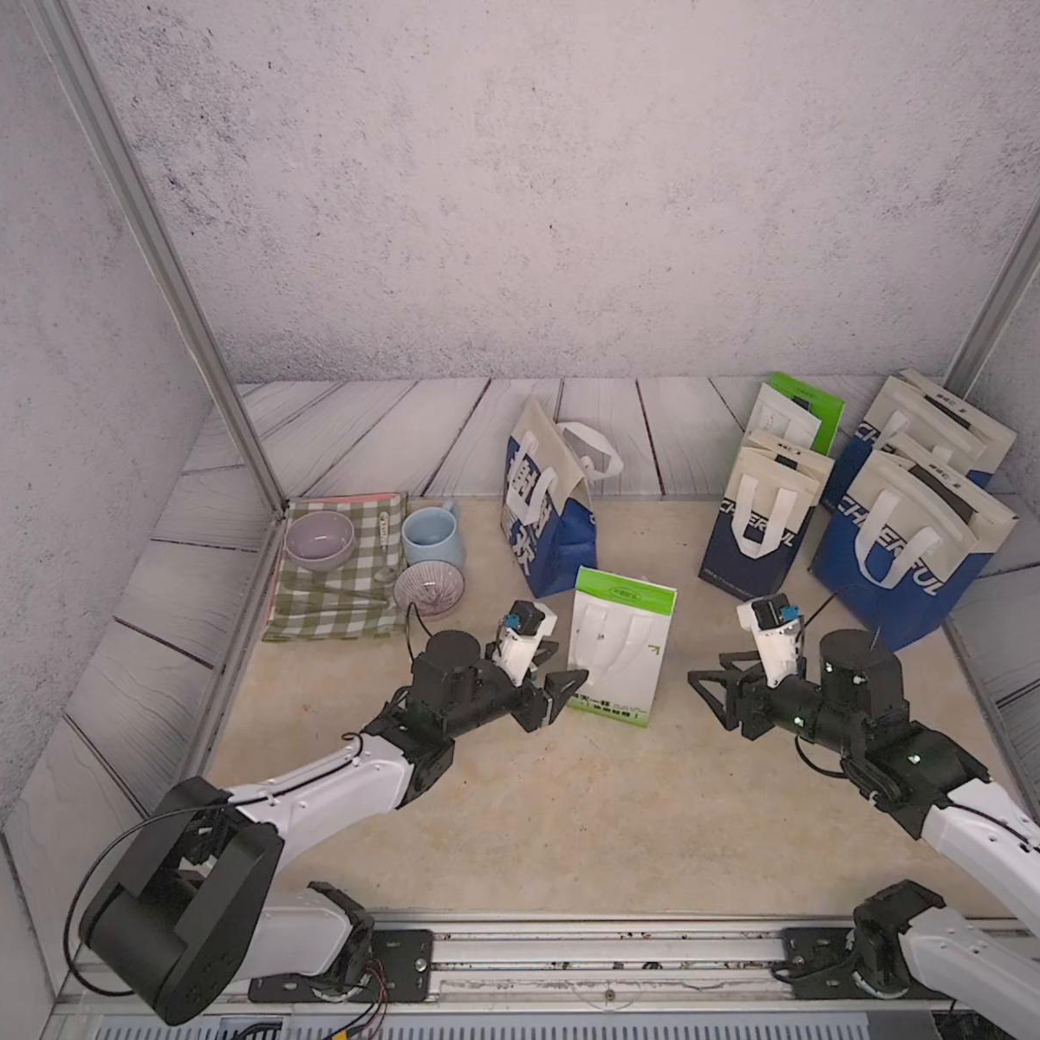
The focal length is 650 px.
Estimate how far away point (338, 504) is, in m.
1.226
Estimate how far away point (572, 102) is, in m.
0.789
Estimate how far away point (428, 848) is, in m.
0.837
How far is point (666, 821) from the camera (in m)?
0.856
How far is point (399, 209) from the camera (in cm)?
88.0
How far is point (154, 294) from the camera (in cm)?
92.1
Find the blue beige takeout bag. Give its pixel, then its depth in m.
(910, 405), 1.011 m
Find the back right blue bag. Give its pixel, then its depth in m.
(896, 553), 0.946 m
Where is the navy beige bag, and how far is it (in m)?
(776, 478), 0.911 m
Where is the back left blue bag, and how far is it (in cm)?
(552, 469), 96.8 cm
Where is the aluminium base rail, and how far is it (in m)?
(705, 965), 0.758 m
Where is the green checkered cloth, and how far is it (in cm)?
(355, 600), 108.7 cm
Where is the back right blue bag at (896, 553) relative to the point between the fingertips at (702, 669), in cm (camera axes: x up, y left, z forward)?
13.6, -32.0, 16.9
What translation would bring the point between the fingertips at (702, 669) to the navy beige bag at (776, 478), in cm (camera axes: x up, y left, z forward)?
24.0, -13.5, 13.4
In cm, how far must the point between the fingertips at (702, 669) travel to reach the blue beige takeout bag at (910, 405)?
57.3
